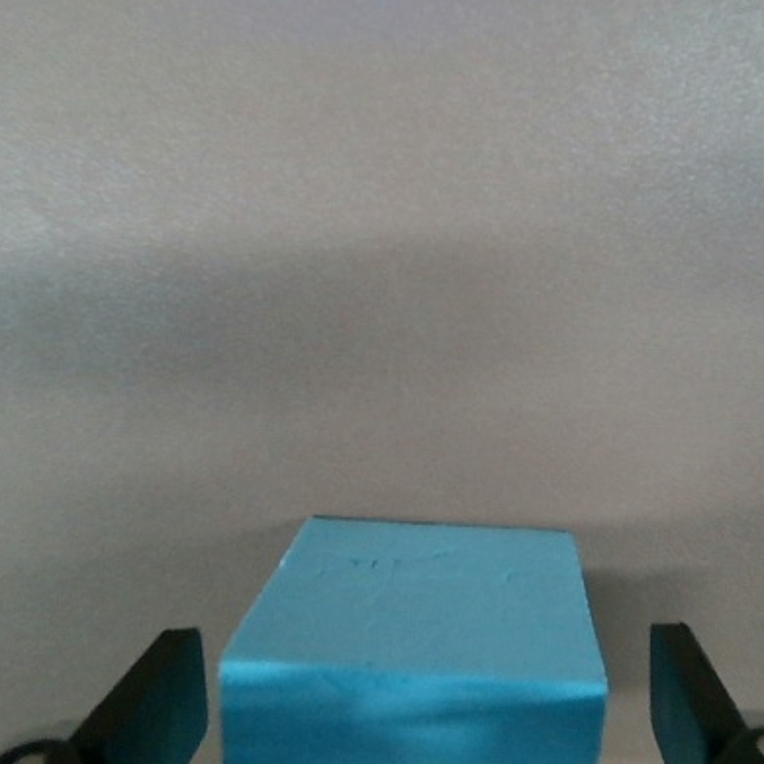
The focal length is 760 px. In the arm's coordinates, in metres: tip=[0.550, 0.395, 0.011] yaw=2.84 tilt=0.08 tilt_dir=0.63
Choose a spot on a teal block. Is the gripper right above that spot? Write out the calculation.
Teal block: at (416, 690)
Spot straight below the gripper: (428, 635)
Offset right in the image ~ 0.003 m
Offset up in the image ~ 0.016 m (as if seen from straight overhead; perspective puts the point's pixel below the landing spot)
Image right, in the arm's axes = (cos(yaw), sin(yaw)) = (cos(2.84), sin(2.84)) = (-0.955, 0.297)
Image up, in the arm's axes = (-sin(yaw), cos(yaw)) = (-0.297, -0.955)
Move = offset right * image right + offset up * image up = 0.003 * (-0.955, 0.297) + 0.016 * (-0.297, -0.955) = (-0.008, -0.014) m
New position = tip + move = (0.550, 0.395) + (-0.008, -0.014) = (0.542, 0.381) m
Distance to move = sqrt((-0.008)**2 + (-0.014)**2) = 0.016 m
Lined up (within 0.02 m)? 0.016 < 0.02, so yes
